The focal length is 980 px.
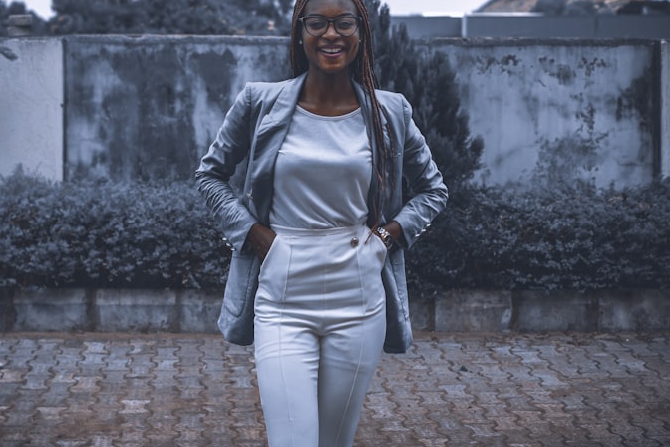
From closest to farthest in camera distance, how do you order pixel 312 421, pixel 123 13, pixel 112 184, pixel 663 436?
1. pixel 312 421
2. pixel 663 436
3. pixel 112 184
4. pixel 123 13

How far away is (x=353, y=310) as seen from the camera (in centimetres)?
323

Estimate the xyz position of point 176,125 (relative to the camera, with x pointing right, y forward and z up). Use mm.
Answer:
(-1698, 10429, 1055)

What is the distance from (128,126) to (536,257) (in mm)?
4788

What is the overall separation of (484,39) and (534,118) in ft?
3.30

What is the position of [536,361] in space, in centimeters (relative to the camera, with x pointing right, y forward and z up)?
(145, 717, -99)

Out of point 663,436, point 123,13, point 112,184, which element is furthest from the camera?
point 123,13

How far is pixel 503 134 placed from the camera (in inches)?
417

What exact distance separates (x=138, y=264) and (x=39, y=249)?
2.53 feet

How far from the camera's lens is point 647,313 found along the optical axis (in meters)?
7.99

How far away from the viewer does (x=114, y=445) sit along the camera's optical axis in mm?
5256

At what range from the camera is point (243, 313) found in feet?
11.1

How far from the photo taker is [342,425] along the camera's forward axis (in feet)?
10.8

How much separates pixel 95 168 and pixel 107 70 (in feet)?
3.47

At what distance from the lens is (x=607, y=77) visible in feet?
35.0

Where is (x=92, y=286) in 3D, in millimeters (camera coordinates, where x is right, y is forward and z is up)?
(-1933, 7737, -505)

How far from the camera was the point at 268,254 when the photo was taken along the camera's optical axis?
326cm

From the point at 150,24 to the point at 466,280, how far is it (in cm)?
2300

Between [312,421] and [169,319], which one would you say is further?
[169,319]

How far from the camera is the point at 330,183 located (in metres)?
3.24

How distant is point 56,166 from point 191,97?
1.63m

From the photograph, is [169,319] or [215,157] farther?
[169,319]

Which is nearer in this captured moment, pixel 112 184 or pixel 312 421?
pixel 312 421
